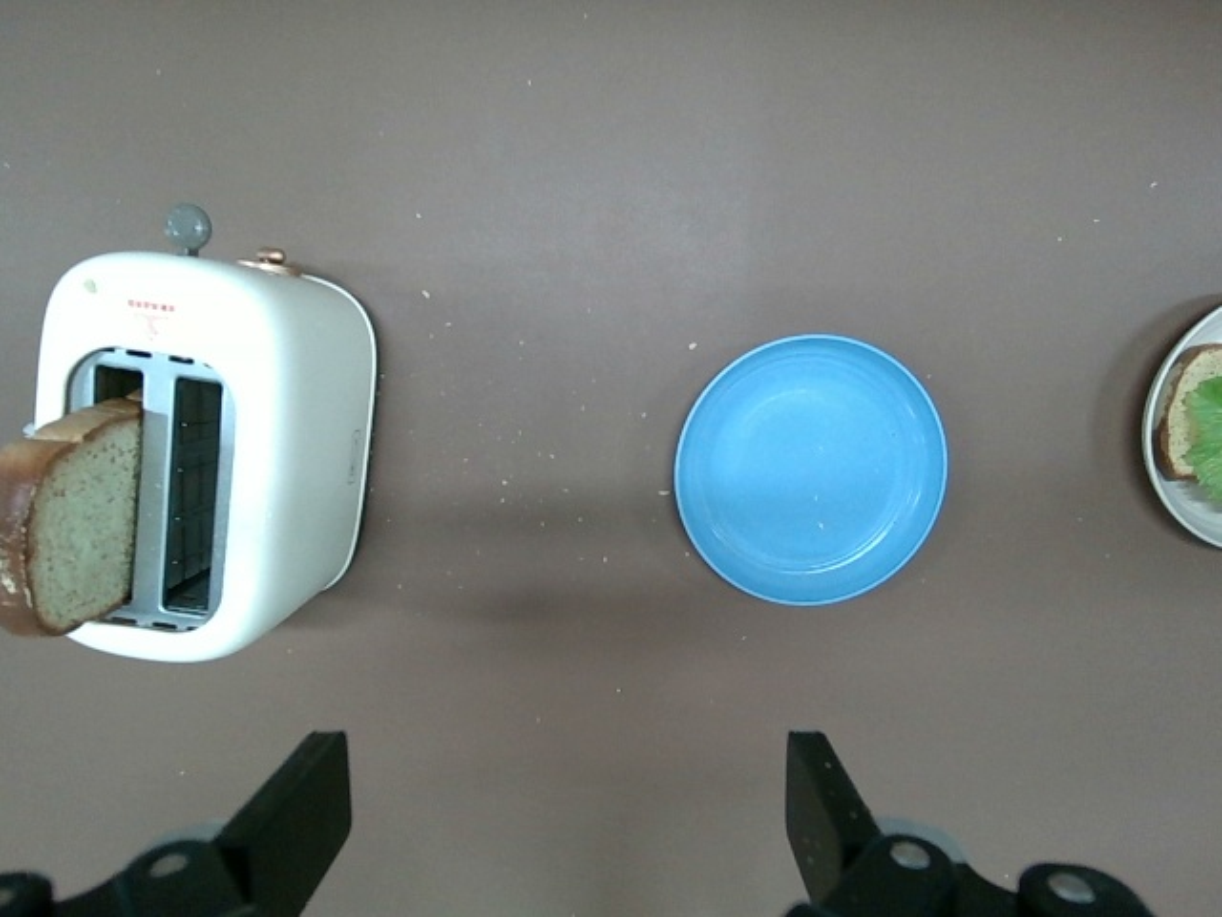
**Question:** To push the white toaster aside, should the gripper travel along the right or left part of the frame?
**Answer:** left

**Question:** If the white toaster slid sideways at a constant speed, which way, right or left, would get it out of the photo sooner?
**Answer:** left

